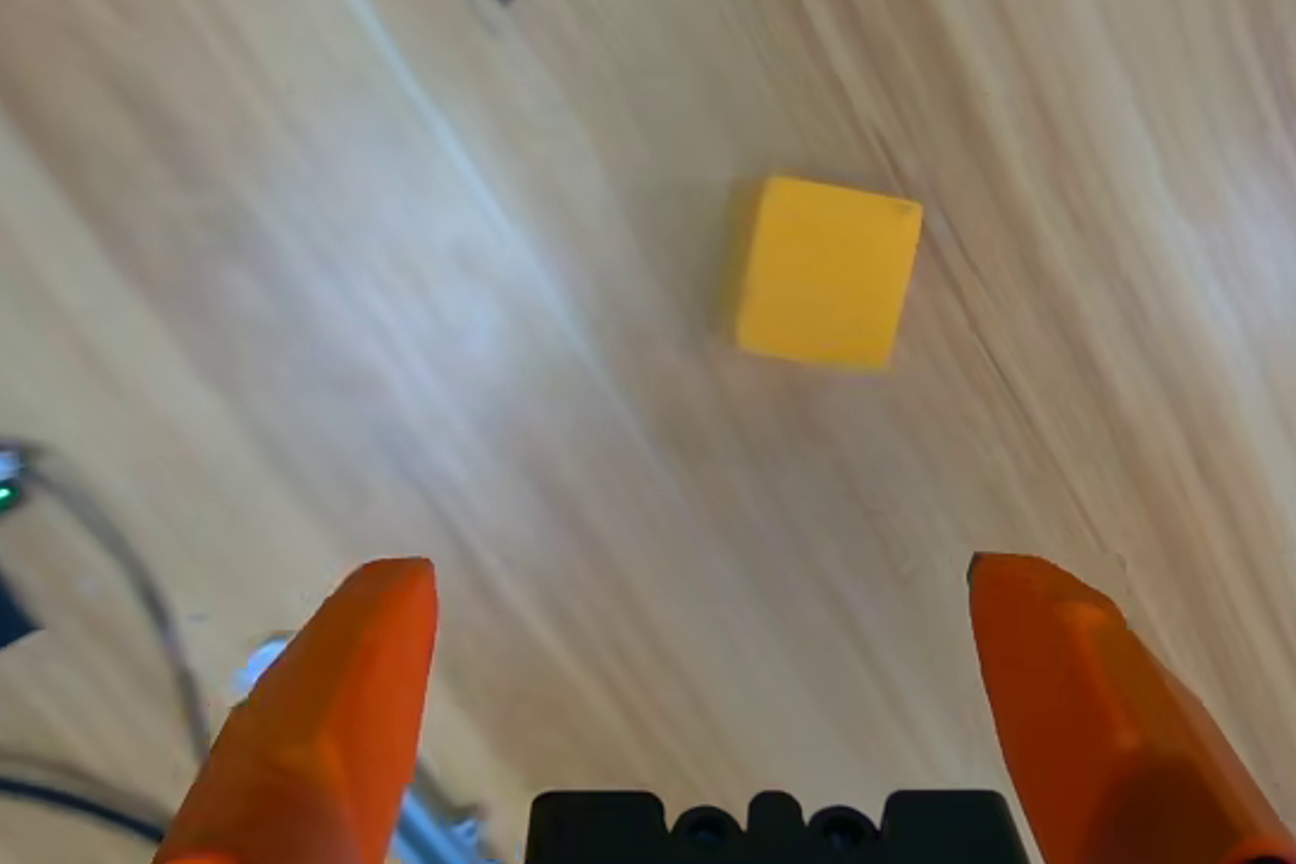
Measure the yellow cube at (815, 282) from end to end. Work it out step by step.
Actual size ≈ 4.2 cm
Opposite edges: (801, 364), (832, 185)
Size in the image = sqrt((832 - 801)^2 + (364 - 185)^2) = 182 px
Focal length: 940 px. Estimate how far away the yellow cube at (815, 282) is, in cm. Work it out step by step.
Distance from the camera = focal length * actual size / size in the image = 940 * 4.2 / 182 = 21.7 cm
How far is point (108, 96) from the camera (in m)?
0.236
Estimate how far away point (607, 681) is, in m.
0.291
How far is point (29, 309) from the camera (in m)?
0.249
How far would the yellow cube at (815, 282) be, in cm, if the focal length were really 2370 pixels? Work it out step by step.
Distance from the camera = focal length * actual size / size in the image = 2370 * 4.2 / 182 = 54.7 cm
